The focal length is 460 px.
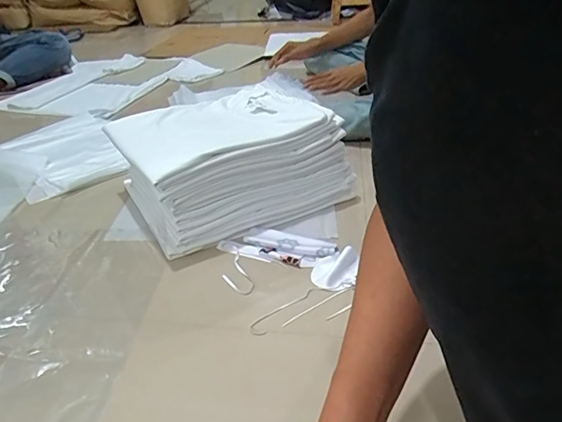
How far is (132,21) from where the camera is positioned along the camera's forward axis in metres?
2.583

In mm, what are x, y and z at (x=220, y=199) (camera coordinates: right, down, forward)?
(-98, -18, 736)

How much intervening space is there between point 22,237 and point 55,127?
54.5 cm

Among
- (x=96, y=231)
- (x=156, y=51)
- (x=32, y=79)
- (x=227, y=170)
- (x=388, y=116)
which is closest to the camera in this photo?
(x=227, y=170)

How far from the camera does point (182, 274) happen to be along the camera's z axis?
696mm

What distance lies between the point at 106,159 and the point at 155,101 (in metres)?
0.522

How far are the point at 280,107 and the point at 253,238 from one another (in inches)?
10.39

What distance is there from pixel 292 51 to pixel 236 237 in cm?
92.9

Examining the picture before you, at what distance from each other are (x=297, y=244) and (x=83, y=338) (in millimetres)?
339

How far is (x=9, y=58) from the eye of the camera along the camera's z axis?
1.611 metres

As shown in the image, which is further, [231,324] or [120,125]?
[120,125]

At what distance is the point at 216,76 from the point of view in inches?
65.31

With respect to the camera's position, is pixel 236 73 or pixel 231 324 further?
pixel 236 73

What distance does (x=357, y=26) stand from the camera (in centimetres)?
151.0

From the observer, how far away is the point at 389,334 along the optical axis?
0.369m

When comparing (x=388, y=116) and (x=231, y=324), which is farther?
(x=388, y=116)

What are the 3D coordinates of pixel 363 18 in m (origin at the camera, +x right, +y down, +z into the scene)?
(0.272, -0.633, 1.522)

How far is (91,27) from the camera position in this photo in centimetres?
251.5

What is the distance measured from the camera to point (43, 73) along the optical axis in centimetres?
170.9

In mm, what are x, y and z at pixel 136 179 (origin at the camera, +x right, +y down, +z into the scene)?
(-295, -64, 921)

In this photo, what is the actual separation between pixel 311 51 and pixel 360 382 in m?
1.334

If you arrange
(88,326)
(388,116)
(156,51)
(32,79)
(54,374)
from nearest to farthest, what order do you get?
1. (54,374)
2. (88,326)
3. (388,116)
4. (32,79)
5. (156,51)

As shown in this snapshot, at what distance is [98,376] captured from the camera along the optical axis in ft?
1.741
